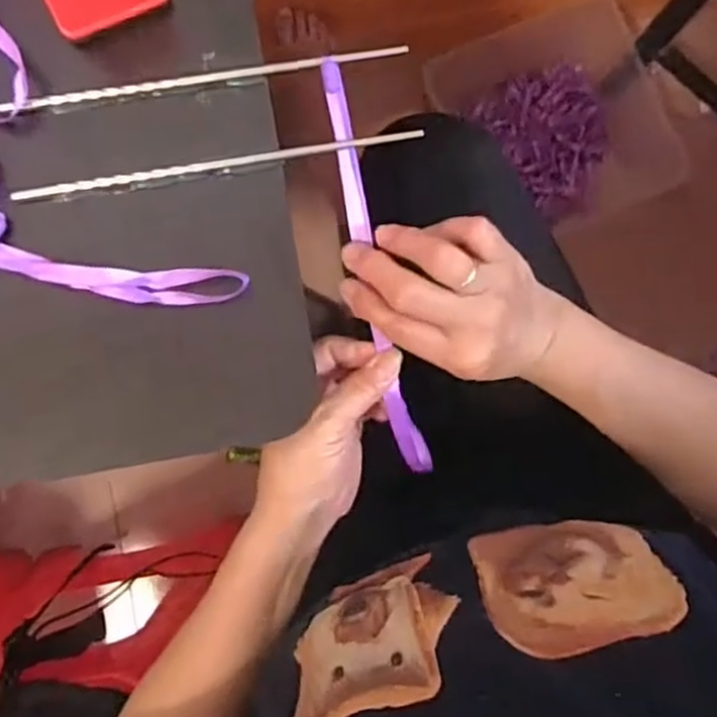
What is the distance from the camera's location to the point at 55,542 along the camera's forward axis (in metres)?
1.180

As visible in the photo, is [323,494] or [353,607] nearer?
[353,607]

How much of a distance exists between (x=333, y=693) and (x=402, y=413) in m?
0.171

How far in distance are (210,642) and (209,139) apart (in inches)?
11.43

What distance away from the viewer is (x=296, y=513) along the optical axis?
41.4 centimetres

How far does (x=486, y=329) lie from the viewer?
40.0 centimetres

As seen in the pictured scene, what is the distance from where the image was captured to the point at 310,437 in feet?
1.329

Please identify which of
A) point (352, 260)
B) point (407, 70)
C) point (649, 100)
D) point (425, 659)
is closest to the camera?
point (425, 659)

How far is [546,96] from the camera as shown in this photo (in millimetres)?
1166

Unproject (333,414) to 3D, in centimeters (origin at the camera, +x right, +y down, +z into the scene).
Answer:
(-1.4, 3.1, 40.4)

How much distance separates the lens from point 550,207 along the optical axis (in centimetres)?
119.3

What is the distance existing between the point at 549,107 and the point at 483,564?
96.0 centimetres

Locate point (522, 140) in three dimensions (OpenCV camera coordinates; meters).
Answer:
(0.259, -0.343, 1.139)

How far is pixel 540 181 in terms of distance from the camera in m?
1.169

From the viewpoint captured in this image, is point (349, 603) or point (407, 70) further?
point (407, 70)

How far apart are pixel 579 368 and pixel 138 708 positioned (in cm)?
33.4

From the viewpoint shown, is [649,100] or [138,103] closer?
[138,103]

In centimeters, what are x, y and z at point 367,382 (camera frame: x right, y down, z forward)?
(0.5, 1.4, 41.7)

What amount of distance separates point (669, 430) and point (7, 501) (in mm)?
1029

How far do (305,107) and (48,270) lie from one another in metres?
0.530

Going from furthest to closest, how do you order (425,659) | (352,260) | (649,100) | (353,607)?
(649,100) → (352,260) → (353,607) → (425,659)

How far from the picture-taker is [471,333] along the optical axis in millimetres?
398

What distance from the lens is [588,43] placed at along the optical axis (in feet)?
3.871
